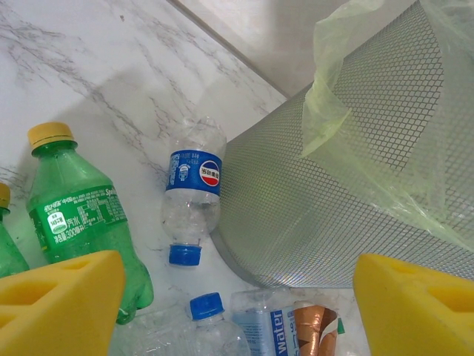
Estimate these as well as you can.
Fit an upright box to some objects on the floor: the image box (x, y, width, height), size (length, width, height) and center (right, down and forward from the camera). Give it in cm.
1. clear plastic bottle: [161, 117, 66, 149], [15.1, 5.1, 6.0], [-5.0, 1.3, 30.7] cm

